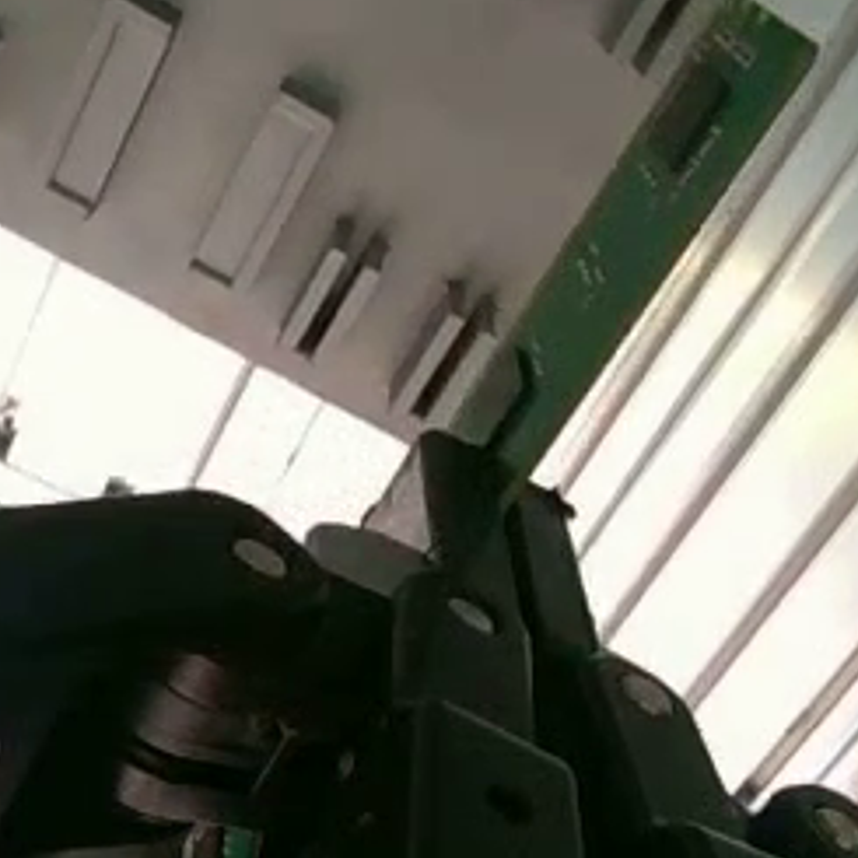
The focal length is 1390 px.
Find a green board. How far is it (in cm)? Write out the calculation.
Pixel: (747, 64)
Endpoints: (494, 444), (775, 21)
Span in pixels = √((775 − 494)² + (444 − 21)²) = 508 px
Real span ≈ 5.6 cm
Depth = focal length × real span / span in pixels = 1390 × 5.6 / 508 = 15.3 cm
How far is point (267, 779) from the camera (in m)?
0.116
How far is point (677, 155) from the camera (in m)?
0.159
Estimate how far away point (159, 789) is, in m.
0.112
